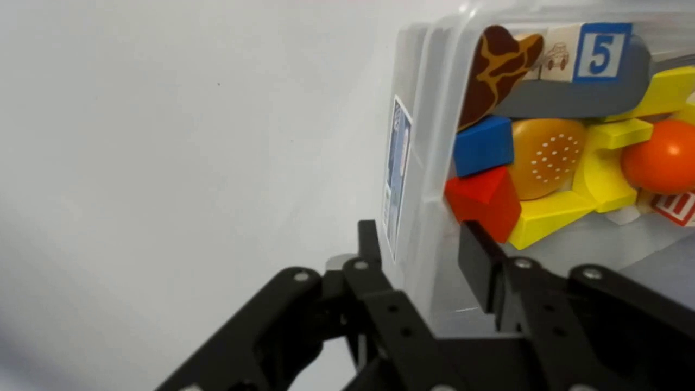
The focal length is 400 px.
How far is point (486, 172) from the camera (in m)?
0.255
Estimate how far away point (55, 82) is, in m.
0.191
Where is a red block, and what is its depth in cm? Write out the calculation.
Pixel: (481, 194)
Edges: (456, 218), (517, 196)
Size in the image = √((517 − 456)² + (218 − 196)²) = 65 px
True size ≈ 4.1 cm
Depth = focal length × true size / size in the image = 400 × 4.1 / 65 = 25.2 cm
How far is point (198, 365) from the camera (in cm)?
8.5
